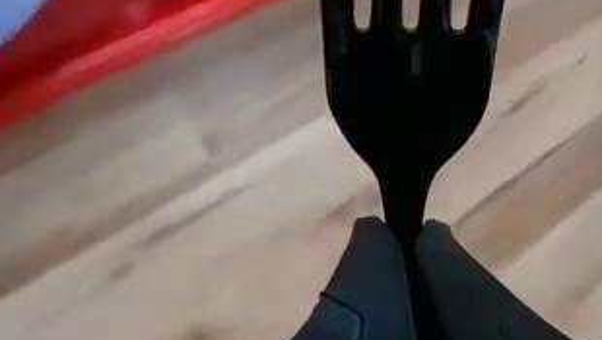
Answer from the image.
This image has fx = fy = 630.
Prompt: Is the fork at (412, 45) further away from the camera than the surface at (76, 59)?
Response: No.

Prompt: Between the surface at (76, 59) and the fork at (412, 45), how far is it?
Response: That's roughly 19.7 cm.

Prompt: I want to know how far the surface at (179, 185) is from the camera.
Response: The depth is 29.6 cm.

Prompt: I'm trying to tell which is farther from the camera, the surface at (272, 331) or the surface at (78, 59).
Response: Probably the surface at (272, 331).

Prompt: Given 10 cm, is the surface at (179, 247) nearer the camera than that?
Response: No.

